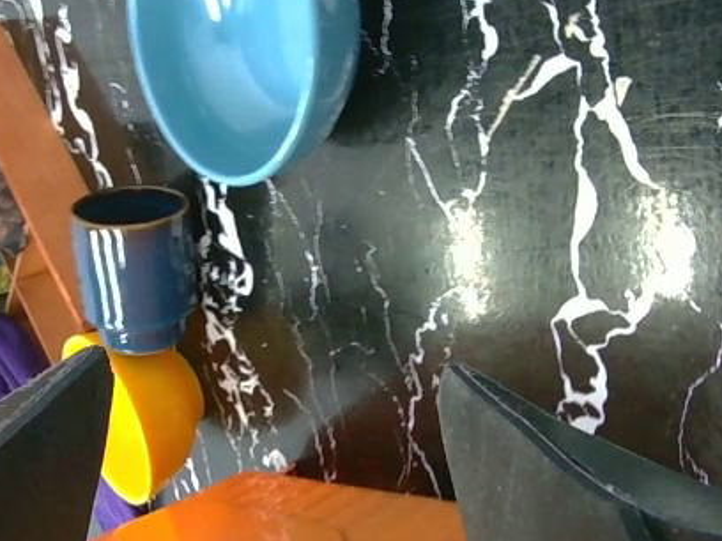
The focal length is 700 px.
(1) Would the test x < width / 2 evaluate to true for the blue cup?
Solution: yes
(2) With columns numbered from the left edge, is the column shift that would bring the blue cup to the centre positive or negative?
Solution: positive
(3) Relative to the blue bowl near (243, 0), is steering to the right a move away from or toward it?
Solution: away from
